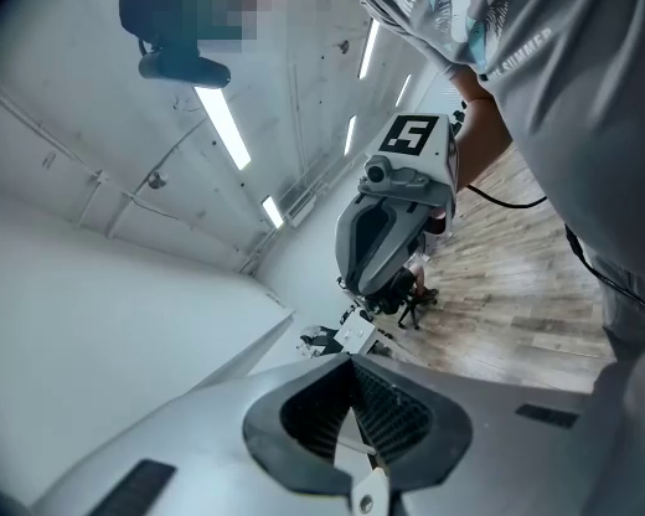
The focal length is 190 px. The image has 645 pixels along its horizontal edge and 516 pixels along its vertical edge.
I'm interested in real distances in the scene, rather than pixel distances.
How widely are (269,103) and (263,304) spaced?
3.04 metres

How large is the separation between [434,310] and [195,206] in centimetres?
324.2

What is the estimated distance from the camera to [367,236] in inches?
7.22

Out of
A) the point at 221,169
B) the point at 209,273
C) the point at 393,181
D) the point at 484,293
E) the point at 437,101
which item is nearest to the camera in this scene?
the point at 393,181

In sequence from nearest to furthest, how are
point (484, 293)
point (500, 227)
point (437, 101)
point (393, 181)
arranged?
point (393, 181), point (484, 293), point (500, 227), point (437, 101)

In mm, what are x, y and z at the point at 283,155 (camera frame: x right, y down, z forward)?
(-674, -1680, 2882)

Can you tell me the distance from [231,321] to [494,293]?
2.48 meters

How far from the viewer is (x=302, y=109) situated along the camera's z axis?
2.38m

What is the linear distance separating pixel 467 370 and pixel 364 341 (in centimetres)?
79.6

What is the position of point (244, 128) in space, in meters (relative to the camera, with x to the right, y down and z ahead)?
(-1.008, -1.607, 2.035)

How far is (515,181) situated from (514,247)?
123.1 cm

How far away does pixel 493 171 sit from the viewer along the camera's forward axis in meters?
2.18

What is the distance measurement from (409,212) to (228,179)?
288.4 cm

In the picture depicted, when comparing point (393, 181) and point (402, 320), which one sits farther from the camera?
point (402, 320)

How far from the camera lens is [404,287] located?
1.93 meters

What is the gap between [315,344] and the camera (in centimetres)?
219.8

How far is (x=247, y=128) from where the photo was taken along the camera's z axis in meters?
2.06

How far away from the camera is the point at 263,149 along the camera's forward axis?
8.226 feet

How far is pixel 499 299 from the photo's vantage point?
1070 millimetres

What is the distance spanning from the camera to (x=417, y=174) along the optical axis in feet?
0.50

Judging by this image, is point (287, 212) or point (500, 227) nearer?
point (500, 227)

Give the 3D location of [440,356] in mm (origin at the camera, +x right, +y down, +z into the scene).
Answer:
(987, 852, 1284)

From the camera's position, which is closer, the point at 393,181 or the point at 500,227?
the point at 393,181
